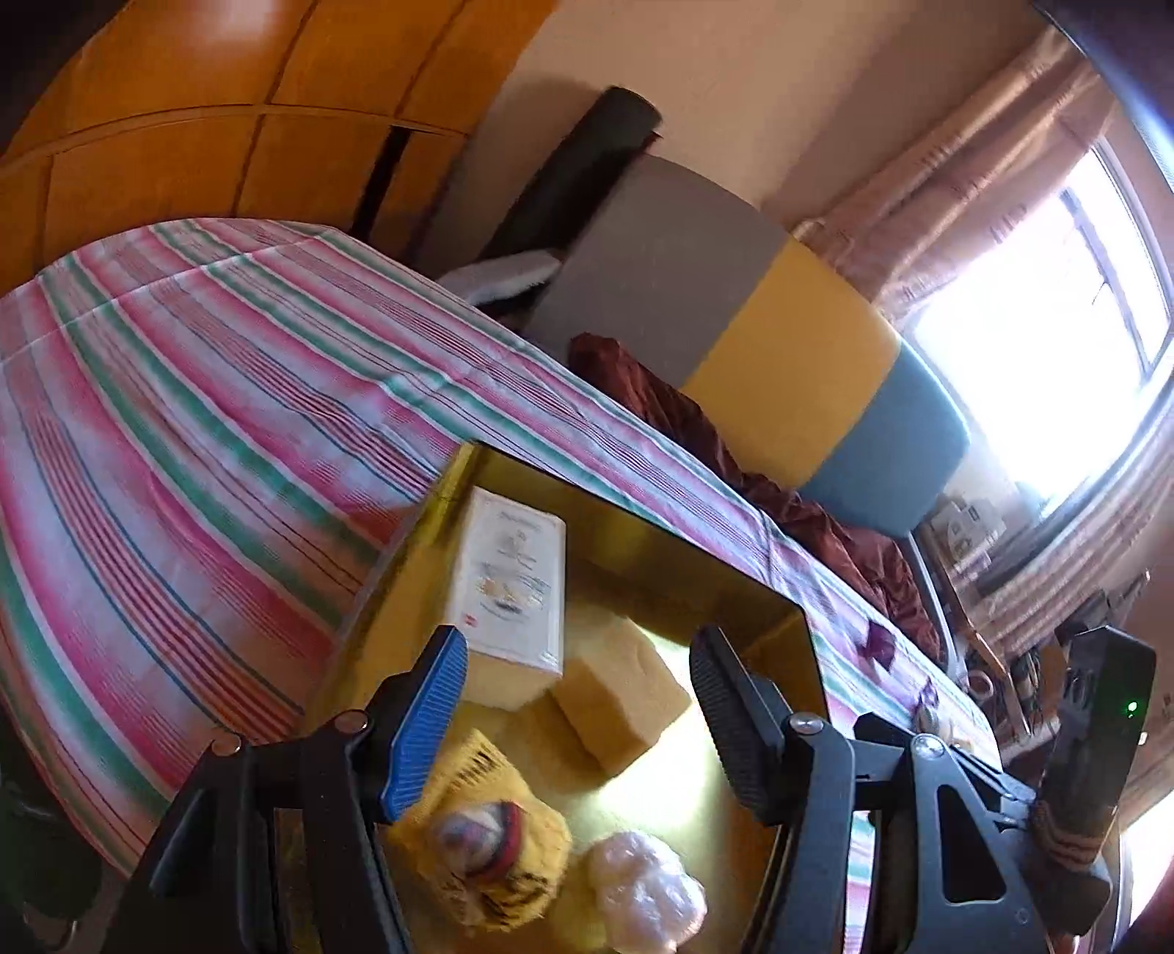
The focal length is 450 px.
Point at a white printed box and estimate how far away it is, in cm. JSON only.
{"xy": [513, 580], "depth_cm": 20.0}
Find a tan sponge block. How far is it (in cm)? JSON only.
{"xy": [617, 697], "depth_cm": 19.9}
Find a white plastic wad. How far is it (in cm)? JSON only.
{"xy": [646, 888], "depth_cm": 12.7}
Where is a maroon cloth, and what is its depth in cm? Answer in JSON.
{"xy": [693, 431], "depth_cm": 58.1}
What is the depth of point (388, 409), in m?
0.309
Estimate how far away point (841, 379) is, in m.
0.863
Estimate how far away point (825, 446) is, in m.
0.929
